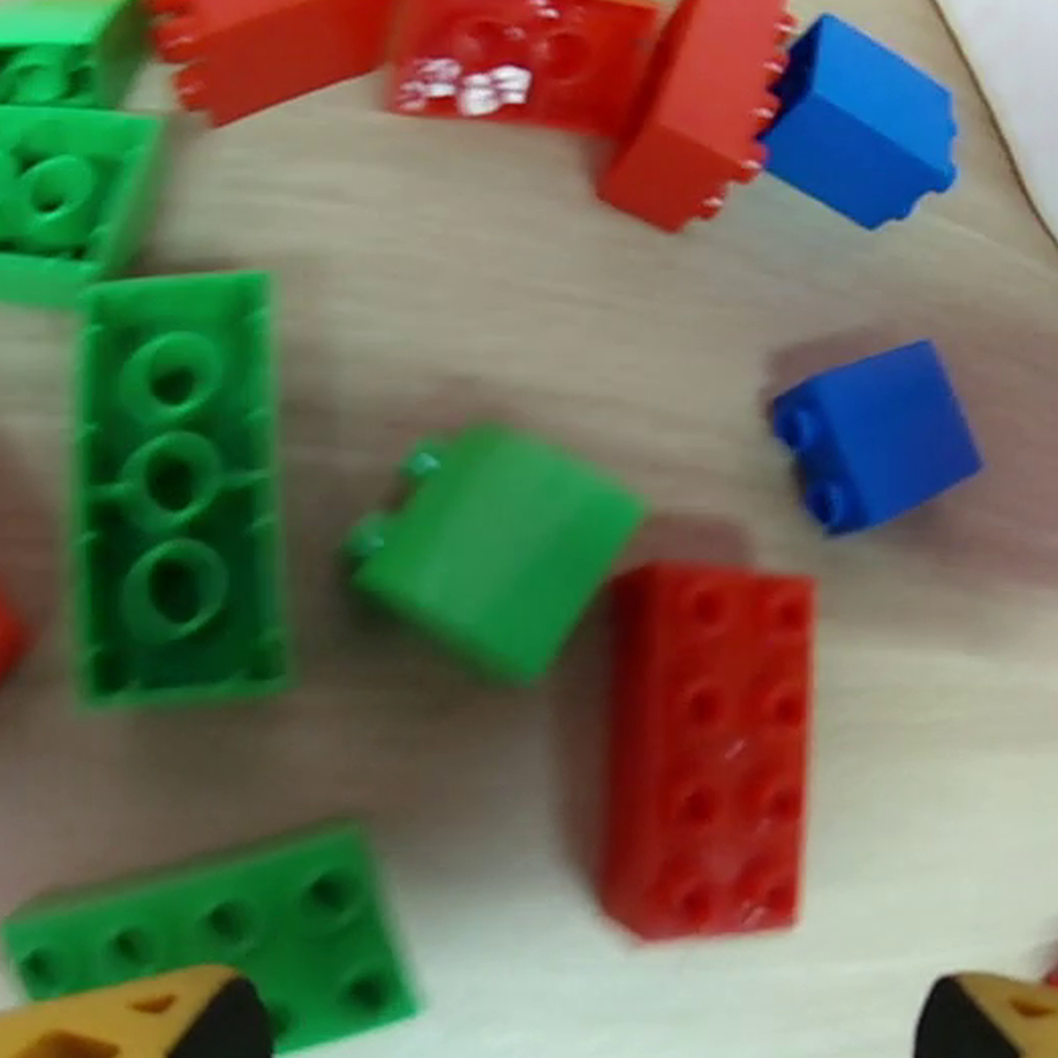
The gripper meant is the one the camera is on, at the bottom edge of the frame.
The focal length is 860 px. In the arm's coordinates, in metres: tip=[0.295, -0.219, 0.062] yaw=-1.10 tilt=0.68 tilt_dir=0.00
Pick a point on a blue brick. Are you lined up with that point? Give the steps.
Blue brick: pixel (874, 429)
Going straight down, the gripper lands at: (486, 920)
Gap right in the picture ≈ 0.073 m
Gap up in the picture ≈ 0.092 m
Picture right, in the arm's axes = (cos(yaw), sin(yaw)) = (cos(-1.10), sin(-1.10)) = (0.454, -0.891)
Picture up, in the arm's axes = (-sin(yaw), cos(yaw)) = (0.891, 0.454)
Move = gap right × picture right + gap up × picture up = 0.073 × (0.454, -0.891) + 0.092 × (0.891, 0.454) = (0.115, -0.023) m
Goal = tip + move = (0.295, -0.219) + (0.115, -0.023) = (0.410, -0.242) m
Length of the move = √(0.115² + (-0.023)²) = 0.117 m
Lined up (within 0.02 m)? 0.117 ≥ 0.02, so no
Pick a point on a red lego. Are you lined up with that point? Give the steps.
Red lego: pixel (711, 644)
Going straight down, the gripper lands at: (486, 920)
Gap right in the picture ≈ 0.033 m
Gap up in the picture ≈ 0.049 m
Picture right, in the arm's axes = (cos(yaw), sin(yaw)) = (cos(-1.10), sin(-1.10)) = (0.454, -0.891)
Picture up, in the arm's axes = (-sin(yaw), cos(yaw)) = (0.891, 0.454)
Move = gap right × picture right + gap up × picture up = 0.033 × (0.454, -0.891) + 0.049 × (0.891, 0.454) = (0.059, -0.007) m
Goal = tip + move = (0.295, -0.219) + (0.059, -0.007) = (0.354, -0.226) m
Length of the move = √(0.059² + (-0.007)²) = 0.059 m
Lined up (within 0.02 m)? 0.059 ≥ 0.02, so no
